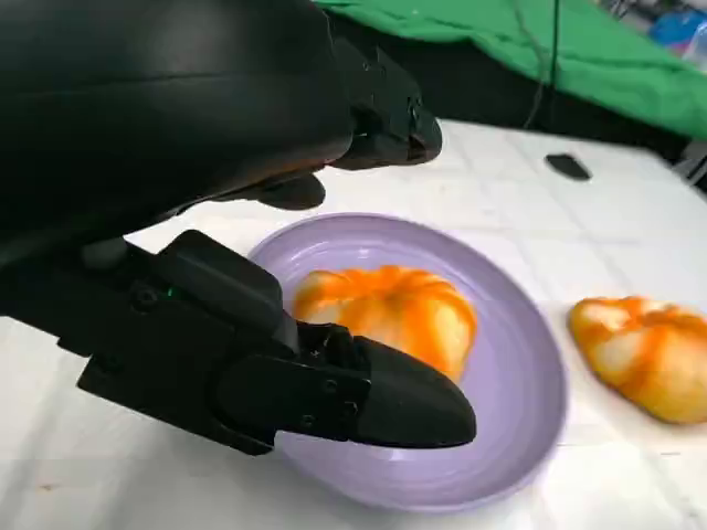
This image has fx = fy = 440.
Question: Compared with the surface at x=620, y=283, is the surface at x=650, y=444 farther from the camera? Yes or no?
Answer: no

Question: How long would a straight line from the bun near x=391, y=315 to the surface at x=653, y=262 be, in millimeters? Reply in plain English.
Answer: distance from the bun near x=391, y=315 to the surface at x=653, y=262 is roughly 323mm

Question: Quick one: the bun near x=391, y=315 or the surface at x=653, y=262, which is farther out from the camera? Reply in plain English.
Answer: Between the surface at x=653, y=262 and the bun near x=391, y=315, the more distant from the lens is the surface at x=653, y=262.

